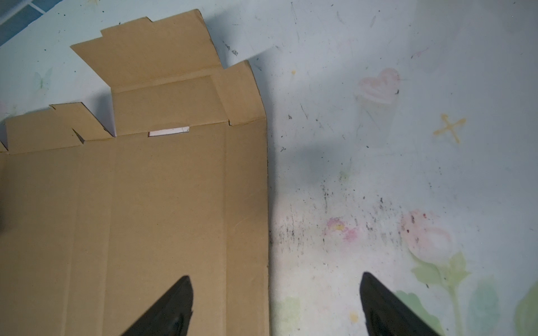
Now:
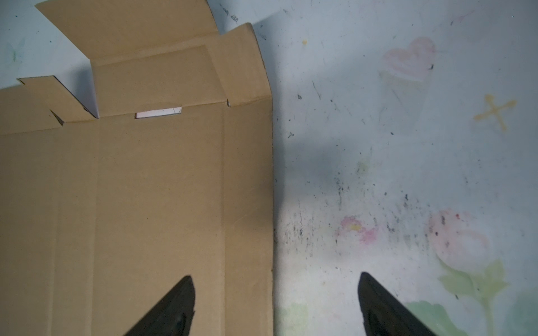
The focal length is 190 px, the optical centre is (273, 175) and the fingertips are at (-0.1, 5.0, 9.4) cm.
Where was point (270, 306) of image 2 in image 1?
[266, 299]
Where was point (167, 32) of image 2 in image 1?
[178, 65]
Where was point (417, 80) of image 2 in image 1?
[387, 102]
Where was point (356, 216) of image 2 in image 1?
[339, 218]
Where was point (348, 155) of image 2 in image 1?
[331, 166]
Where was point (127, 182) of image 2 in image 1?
[140, 193]
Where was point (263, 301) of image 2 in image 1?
[260, 295]
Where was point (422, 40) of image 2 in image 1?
[389, 70]
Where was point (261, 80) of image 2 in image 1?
[257, 104]
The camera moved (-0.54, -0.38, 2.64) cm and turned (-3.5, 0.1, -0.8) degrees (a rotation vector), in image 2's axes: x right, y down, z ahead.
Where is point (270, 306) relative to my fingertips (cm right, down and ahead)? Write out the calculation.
Match in image 1: (266, 299)
Lens distortion: small
Without the rotation = (266, 299) rotated by (3.5, -0.1, 0.8) degrees = (264, 283)
Parallax in y = 283 - 306 = -23 px
Pixels from centre = 283 - 175 = 108 px
Depth = (focal length * move down - pixels from centre * move ahead) / parallax = (190 * (-0.38) - 108 * 2.64) / (-23) = (-72.2 - 285.12) / (-23) = -357.32 / (-23) = 15.5 cm
Right of the camera ~ -0.3 cm
Down from the camera ~ 10.0 cm
From the fingertips = (right, down, depth) - fingertips = (-0.3, 10.0, 15.5) - (-0.1, 5.0, 9.4) = (-0.2, 5.0, 6.1) cm
Between the fingers? no
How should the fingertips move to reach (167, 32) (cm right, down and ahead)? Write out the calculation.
Match in image 1: (178, 65)
Lens distortion: small
Without the rotation = (178, 65) rotated by (3.5, -0.1, 0.8) degrees = (176, 47)
Parallax in y = 47 - 32 = 15 px
Pixels from centre = 47 - 175 = -128 px
Depth = (focal length * move down - pixels from centre * move ahead) / parallax = (190 * (-0.38) - (-128) * 2.64) / 15 = (-72.2 - (-337.92)) / 15 = 265.72 / 15 = 17.7 cm
Right of the camera ~ -10.0 cm
Down from the camera ~ -12.6 cm
From the fingertips = (right, down, depth) - fingertips = (-10.0, -12.6, 17.7) - (-0.1, 5.0, 9.4) = (-9.9, -17.6, 8.3) cm
Between the fingers? no
